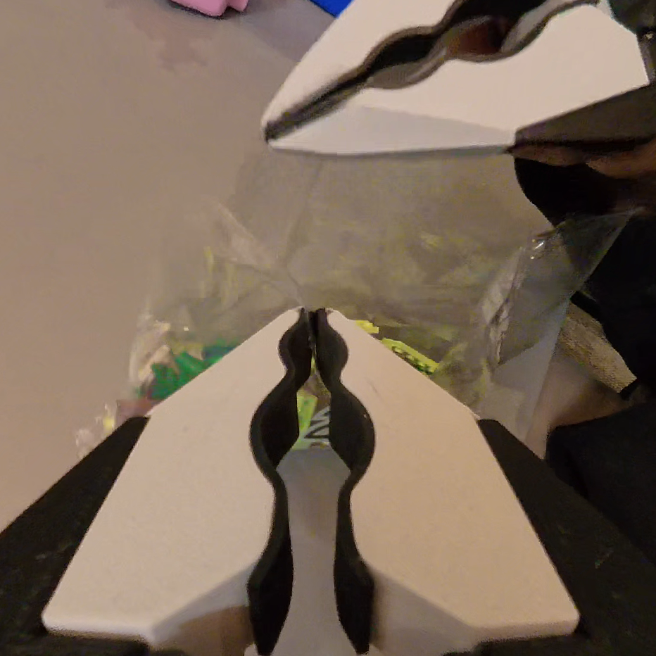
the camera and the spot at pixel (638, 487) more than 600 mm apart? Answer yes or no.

No.

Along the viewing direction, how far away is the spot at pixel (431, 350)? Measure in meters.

0.341 m.

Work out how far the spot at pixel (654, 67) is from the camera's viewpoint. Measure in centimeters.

15.8 cm.

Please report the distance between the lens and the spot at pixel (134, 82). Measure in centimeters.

34.4 cm.

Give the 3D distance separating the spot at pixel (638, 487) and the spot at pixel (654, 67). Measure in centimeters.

20.8 cm.

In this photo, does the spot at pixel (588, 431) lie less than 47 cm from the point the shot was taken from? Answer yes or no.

Yes.

